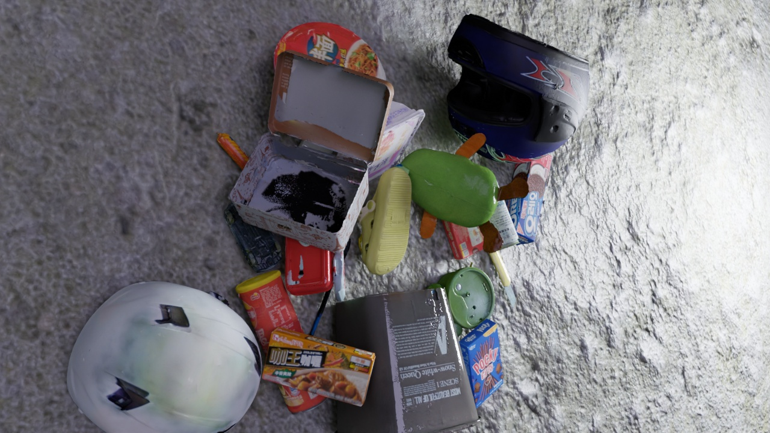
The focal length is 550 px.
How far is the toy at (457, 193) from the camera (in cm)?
102.2
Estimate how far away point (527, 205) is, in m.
1.16
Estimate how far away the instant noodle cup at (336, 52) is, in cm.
93.9
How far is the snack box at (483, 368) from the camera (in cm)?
104.9
